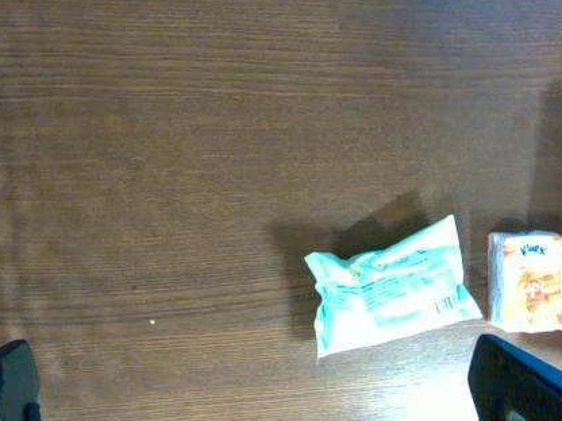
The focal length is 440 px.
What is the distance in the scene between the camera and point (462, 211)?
0.36 metres

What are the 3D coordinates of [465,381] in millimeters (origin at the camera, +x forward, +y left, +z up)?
(368, -151, -140)

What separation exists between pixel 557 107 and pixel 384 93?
15.4 cm

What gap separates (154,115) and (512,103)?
0.29 metres

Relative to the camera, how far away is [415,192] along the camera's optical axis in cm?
35.7

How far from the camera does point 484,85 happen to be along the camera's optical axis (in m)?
0.37

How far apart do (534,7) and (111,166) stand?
368mm

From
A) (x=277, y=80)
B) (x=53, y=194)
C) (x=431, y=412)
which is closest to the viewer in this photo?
(x=53, y=194)

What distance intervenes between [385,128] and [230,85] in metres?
0.13

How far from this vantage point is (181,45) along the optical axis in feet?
1.06

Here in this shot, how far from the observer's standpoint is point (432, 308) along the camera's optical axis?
0.33 m

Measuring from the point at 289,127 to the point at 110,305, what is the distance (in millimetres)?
189

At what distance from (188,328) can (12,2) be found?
0.882ft

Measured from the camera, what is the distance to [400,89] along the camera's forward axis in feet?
1.16

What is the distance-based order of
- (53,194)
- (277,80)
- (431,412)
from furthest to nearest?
(431,412) → (277,80) → (53,194)

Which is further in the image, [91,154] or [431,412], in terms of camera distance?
[431,412]

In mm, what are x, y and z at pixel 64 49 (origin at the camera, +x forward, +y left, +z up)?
(307, 157, 117)

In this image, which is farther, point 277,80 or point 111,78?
point 277,80

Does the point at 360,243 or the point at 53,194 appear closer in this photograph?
the point at 53,194

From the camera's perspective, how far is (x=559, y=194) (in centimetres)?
38.1

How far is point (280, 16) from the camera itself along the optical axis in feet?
1.10

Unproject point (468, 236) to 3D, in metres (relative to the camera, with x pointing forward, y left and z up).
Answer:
(0.366, -0.152, -0.021)

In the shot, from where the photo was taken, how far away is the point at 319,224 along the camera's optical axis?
0.34m
